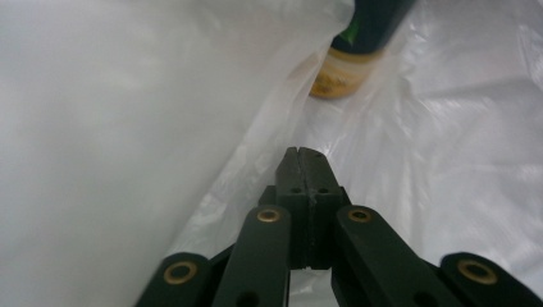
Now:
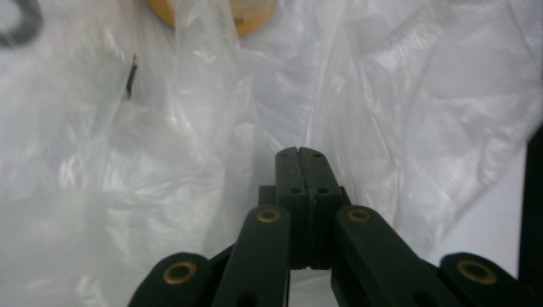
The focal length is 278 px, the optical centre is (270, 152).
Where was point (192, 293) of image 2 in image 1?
on the gripper
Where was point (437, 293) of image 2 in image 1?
on the gripper
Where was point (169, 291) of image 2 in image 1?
on the gripper
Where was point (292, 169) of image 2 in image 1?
on the gripper
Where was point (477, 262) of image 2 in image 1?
on the gripper
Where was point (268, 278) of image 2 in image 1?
on the gripper
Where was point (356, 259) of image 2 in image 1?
on the gripper
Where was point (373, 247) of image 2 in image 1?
on the gripper
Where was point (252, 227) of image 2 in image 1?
on the gripper
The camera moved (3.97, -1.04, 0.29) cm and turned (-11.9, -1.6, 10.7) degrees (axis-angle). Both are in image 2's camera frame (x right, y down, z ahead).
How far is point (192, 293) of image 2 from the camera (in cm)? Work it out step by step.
Match in image 1: it moves with the camera, so can't triangulate
Depth by eye ≈ 5.1 cm
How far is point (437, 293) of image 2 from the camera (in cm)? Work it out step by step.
Match in image 1: it moves with the camera, so can't triangulate
Depth by eye ≈ 4.8 cm
